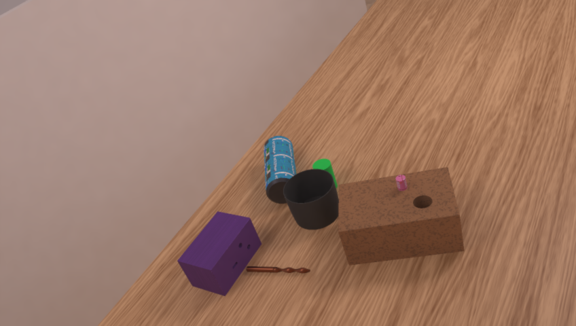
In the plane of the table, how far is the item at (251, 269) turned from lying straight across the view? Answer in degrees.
16°

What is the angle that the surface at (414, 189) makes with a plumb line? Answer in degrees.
90°

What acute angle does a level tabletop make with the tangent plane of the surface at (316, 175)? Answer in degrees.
89°

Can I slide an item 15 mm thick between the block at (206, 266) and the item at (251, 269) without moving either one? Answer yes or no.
no

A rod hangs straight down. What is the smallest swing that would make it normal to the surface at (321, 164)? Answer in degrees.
0°

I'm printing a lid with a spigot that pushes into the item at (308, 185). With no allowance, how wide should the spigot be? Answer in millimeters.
76 mm

